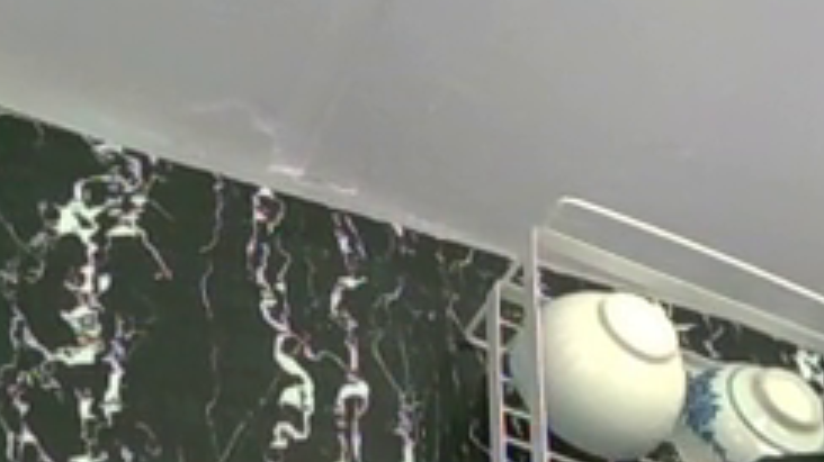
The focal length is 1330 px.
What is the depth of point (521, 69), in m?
0.926
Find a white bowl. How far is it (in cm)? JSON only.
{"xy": [612, 352], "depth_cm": 80.6}
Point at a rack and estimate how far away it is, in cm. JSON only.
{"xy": [737, 315], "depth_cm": 105.3}
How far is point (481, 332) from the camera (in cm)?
94.1
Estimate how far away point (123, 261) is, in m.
0.853
